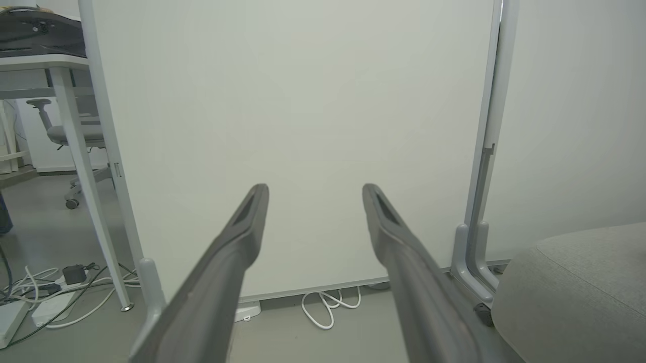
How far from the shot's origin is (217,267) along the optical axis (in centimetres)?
6.9

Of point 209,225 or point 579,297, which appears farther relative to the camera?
point 209,225

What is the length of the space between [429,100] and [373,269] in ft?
1.79

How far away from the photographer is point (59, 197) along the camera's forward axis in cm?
196.1

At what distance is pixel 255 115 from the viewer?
0.61 m

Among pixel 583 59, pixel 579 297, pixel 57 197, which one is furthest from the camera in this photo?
pixel 57 197

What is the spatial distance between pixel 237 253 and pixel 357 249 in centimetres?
73.4

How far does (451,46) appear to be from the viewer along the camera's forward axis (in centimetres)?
64.4

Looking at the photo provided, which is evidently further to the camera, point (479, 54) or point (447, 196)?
point (447, 196)

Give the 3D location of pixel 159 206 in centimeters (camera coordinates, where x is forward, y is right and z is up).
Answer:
(63.5, -42.8, -8.3)

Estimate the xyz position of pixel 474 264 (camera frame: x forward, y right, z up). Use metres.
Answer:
(0.851, 0.525, -0.315)

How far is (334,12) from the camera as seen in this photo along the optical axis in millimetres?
578

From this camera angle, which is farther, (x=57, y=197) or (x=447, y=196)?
(x=57, y=197)

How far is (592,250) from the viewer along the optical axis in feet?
1.49

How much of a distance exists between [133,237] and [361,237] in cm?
63.4

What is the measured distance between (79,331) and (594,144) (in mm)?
1782

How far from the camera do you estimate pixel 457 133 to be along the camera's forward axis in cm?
71.7

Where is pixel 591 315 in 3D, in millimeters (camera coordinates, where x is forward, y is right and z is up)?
(374, 436, -231)

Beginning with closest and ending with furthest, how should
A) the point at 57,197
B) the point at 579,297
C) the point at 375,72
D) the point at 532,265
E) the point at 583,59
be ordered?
the point at 579,297
the point at 532,265
the point at 375,72
the point at 583,59
the point at 57,197

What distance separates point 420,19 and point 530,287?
2.158 feet

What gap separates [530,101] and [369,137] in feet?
1.67

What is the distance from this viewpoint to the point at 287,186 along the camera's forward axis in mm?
677

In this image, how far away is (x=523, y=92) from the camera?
0.71m
